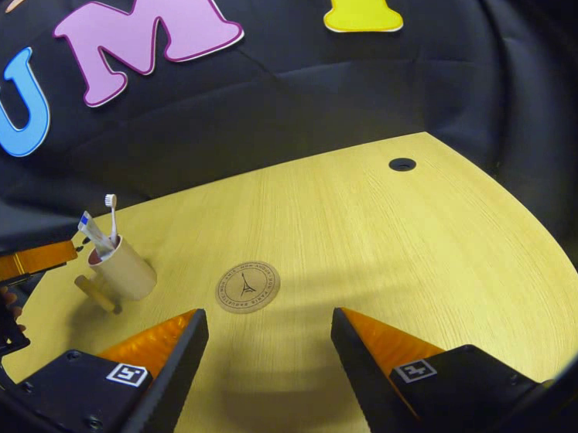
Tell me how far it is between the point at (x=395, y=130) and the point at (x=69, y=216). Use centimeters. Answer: Approximately 106.8 cm.
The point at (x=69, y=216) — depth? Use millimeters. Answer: Approximately 628 mm.
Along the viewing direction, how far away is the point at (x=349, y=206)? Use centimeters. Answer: Approximately 40.1 cm.
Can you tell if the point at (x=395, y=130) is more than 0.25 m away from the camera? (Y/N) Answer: Y.
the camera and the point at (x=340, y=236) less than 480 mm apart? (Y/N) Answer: Y.
